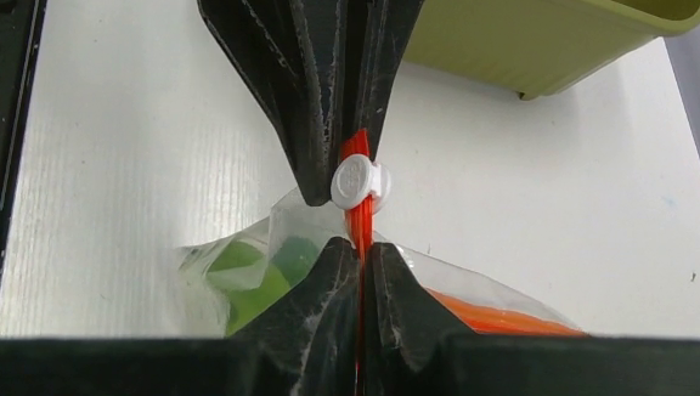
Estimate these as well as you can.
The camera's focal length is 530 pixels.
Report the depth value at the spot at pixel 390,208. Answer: Maybe 0.439 m.
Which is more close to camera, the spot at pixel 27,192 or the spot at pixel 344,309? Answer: The spot at pixel 344,309 is in front.
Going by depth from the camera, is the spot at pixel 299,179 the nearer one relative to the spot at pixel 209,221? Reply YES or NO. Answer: YES
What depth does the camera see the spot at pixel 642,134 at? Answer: Close to 0.592 m.
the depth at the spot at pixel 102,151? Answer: Roughly 0.373 m.
